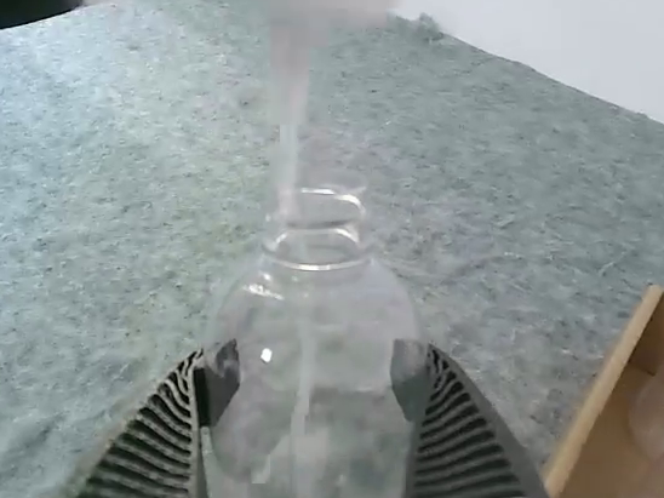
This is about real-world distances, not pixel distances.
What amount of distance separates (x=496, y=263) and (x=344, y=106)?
0.522 feet

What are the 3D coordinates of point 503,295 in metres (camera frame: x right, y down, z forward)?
(0.085, 0.023, 0.271)

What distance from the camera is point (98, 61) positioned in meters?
0.414

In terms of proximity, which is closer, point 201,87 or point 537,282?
point 537,282

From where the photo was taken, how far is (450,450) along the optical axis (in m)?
0.092

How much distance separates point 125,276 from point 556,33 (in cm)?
33.9

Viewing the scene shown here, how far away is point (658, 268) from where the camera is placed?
28.2cm

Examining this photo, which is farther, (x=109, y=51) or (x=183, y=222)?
(x=109, y=51)

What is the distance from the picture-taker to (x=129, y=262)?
11.40 inches

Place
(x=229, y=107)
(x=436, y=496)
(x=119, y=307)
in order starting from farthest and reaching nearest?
(x=229, y=107), (x=119, y=307), (x=436, y=496)

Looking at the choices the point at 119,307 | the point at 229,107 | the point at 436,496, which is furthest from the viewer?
the point at 229,107

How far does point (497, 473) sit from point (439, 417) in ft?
0.057

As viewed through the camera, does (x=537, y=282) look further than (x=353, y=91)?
No

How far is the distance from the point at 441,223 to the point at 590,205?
0.288 feet

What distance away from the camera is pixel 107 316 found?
0.269 metres

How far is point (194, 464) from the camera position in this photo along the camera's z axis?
0.091 m

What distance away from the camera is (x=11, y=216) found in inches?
12.33

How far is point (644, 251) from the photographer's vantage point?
0.289 metres

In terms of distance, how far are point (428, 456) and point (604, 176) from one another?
29.0cm

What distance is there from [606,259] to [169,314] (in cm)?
22.5

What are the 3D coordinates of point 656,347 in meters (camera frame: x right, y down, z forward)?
(0.136, 0.041, 0.229)

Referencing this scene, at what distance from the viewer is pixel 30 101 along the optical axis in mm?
383

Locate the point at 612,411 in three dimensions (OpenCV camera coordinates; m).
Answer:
(0.118, 0.068, 0.230)
